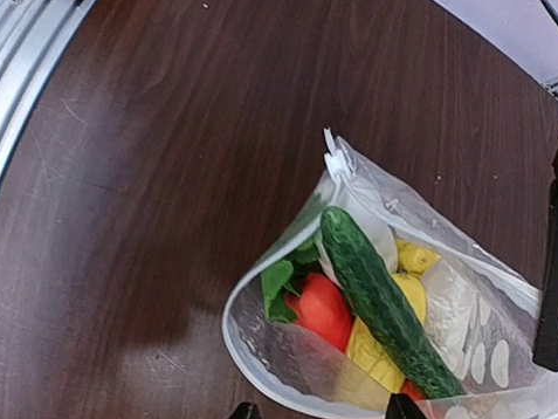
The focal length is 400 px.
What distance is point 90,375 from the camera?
273 millimetres

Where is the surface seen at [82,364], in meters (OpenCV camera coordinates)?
(-0.157, 0.121, 0.272)

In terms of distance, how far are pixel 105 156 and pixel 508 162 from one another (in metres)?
0.496

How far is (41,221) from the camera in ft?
0.915

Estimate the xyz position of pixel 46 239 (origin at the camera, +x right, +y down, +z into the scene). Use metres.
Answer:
(-0.185, 0.024, 0.278)

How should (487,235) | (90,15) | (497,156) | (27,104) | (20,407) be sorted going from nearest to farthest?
1. (20,407)
2. (27,104)
3. (90,15)
4. (487,235)
5. (497,156)

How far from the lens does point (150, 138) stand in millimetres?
322

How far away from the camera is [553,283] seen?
0.115 meters

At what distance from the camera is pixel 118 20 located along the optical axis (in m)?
0.325

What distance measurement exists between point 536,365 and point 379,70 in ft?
1.183

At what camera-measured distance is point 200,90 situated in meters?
0.344

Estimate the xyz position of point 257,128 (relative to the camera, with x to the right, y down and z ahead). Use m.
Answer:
(-0.020, -0.074, 0.359)

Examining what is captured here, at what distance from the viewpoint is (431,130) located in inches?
17.23

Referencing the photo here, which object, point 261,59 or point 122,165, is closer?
point 122,165

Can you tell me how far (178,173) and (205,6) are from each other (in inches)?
6.91

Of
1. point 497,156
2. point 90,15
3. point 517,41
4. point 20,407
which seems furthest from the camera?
point 517,41

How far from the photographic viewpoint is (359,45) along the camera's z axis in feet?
1.377

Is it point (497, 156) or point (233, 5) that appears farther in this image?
point (497, 156)

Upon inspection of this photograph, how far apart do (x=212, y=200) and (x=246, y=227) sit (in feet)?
0.121

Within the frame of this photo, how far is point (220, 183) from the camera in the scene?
1.110ft

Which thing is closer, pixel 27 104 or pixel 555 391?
pixel 555 391

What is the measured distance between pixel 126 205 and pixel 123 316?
8.8 centimetres

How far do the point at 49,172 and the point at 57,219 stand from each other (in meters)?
0.039
